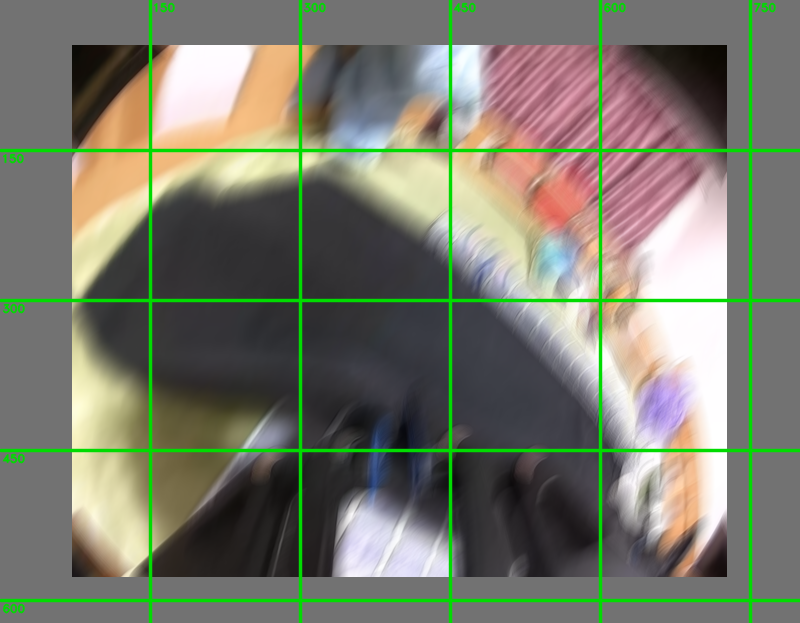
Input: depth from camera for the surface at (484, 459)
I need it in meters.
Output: 0.067 m
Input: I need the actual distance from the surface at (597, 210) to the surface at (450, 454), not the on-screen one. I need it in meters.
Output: 2.586 m
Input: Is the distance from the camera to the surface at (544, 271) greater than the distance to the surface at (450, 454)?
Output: yep
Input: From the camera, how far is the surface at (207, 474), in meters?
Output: 0.095 m
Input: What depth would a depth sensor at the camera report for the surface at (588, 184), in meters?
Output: 1.422 m
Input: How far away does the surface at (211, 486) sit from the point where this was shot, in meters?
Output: 0.093 m
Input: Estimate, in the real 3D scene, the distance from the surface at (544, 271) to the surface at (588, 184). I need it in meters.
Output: 1.876 m
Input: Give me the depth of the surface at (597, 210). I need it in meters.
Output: 1.541 m
